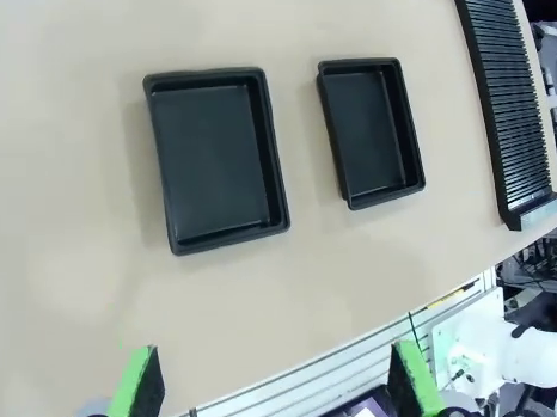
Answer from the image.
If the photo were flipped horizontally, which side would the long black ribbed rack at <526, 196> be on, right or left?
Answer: left
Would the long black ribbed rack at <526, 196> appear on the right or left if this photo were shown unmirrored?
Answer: right
